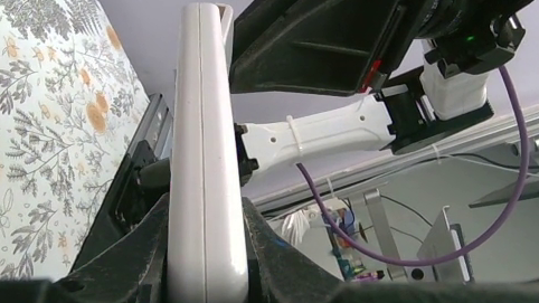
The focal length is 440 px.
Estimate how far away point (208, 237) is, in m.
0.09
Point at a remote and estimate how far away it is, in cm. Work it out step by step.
Location: (202, 159)
Endpoints: (170, 197), (240, 197)
Size in pixels = 240 − 170 = 70 px
Actual size ≈ 1.6 cm
Depth = focal length × actual size ÷ size in pixels = 440 × 1.6 ÷ 70 = 10.1 cm
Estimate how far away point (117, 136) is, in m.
0.57
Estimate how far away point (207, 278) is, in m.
0.08
